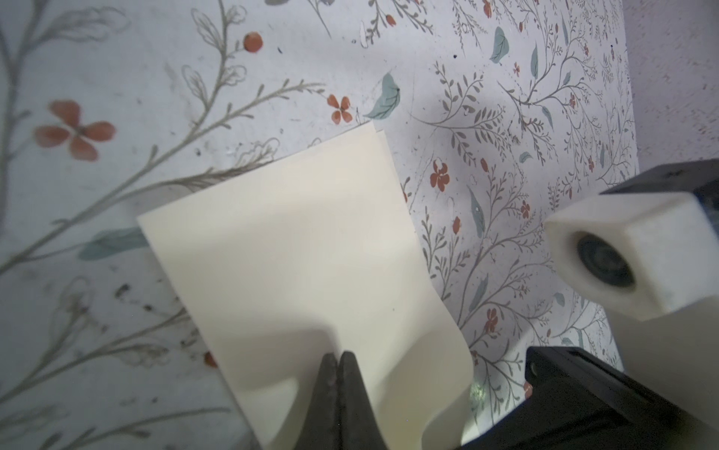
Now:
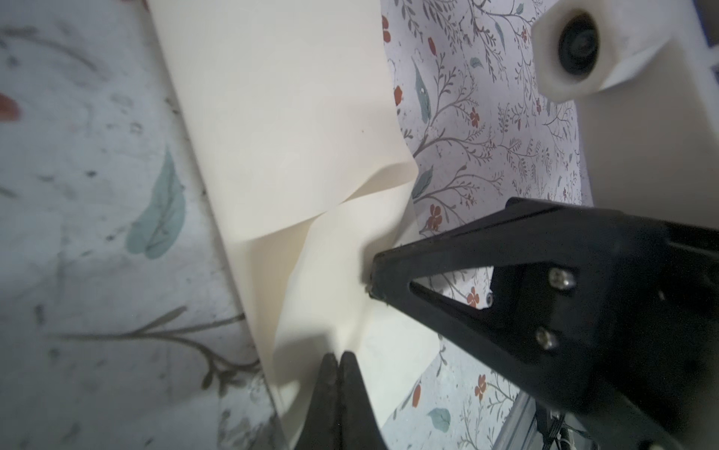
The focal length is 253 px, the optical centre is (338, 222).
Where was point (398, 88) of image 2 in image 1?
[456, 218]
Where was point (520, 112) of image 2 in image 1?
[571, 180]
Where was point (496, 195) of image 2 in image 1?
[549, 274]
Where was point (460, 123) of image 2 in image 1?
[512, 221]
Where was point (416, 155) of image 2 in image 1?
[472, 272]
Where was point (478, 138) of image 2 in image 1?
[529, 227]
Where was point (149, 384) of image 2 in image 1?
out of view
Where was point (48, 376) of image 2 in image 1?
out of view
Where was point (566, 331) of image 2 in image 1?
moved
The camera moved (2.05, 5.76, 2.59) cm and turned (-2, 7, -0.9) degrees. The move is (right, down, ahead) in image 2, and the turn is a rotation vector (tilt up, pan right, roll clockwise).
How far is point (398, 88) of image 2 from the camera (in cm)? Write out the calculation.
Same point in image 1: (456, 218)
Lens distortion: small, but non-square pixels can throw off triangulation
Estimated depth ≈ 12.8 cm
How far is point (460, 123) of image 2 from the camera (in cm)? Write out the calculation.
Same point in image 1: (512, 221)
Lens distortion: small
Corrected for the turn = (512, 221) rotated by (2, -7, 0.9) degrees = (470, 215)
Disparity in y = 215 − 123 = 92 px
Pixels from centre = 215 − 222 = -7 px
Depth = (focal length × move down − pixels from centre × move ahead) ÷ disparity = (253 × 5.76 − (-7) × 2.59) ÷ 92 = (1457.28 − (-18.13)) ÷ 92 = 1475.41 ÷ 92 = 16.0 cm
